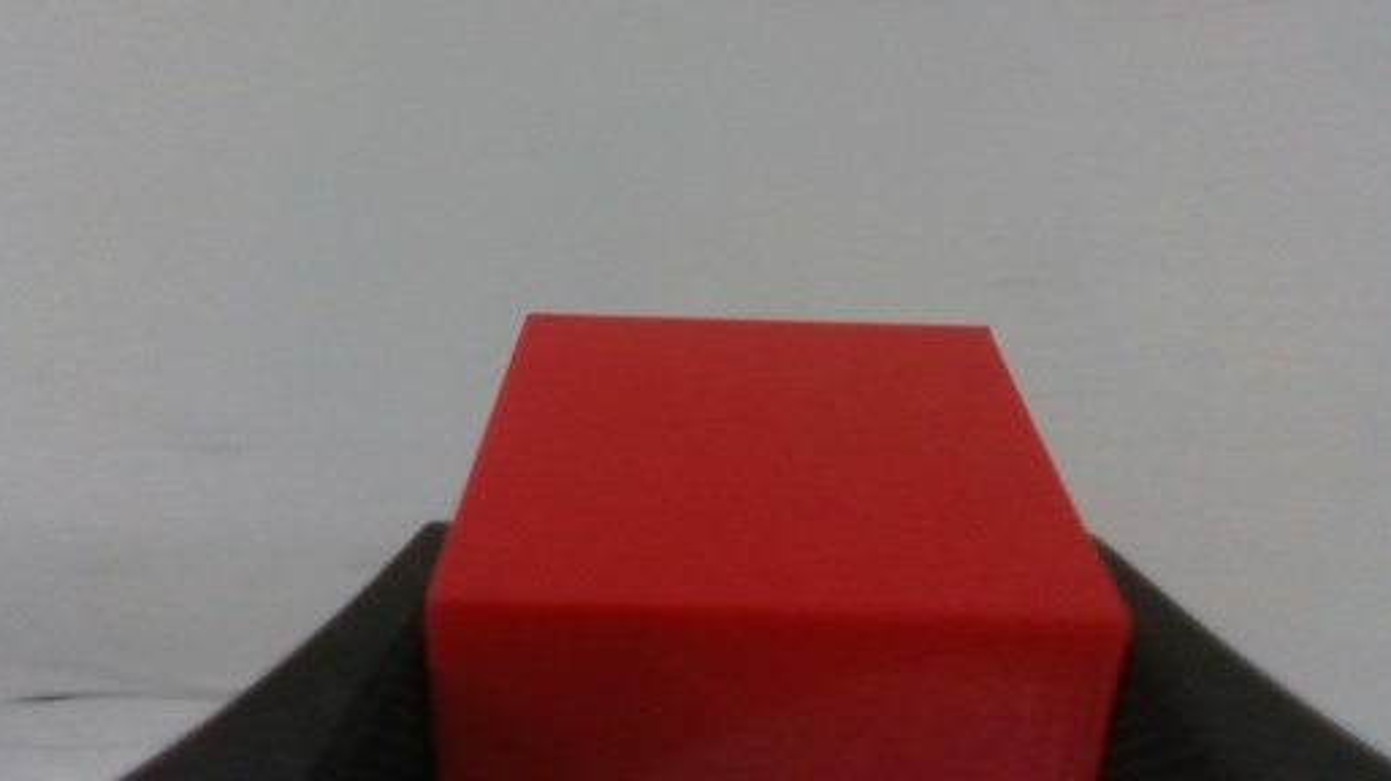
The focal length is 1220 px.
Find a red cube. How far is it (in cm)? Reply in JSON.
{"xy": [771, 589], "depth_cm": 9.2}
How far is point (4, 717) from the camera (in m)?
0.263
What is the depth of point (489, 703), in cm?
9.2
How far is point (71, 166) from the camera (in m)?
0.237
